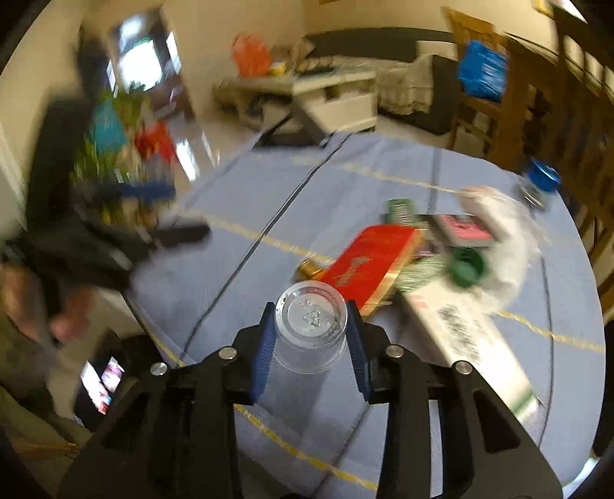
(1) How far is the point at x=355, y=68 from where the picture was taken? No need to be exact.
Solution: around 1159 mm
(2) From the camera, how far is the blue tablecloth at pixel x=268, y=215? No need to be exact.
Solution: around 279 mm
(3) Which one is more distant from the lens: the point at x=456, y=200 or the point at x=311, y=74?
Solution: the point at x=311, y=74
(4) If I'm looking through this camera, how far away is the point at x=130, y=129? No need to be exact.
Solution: around 732 mm
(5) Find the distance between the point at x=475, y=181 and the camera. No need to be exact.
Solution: around 265 mm
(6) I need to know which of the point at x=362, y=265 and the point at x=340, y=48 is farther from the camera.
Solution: the point at x=340, y=48
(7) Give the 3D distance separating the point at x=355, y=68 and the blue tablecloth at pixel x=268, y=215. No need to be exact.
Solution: around 1449 mm
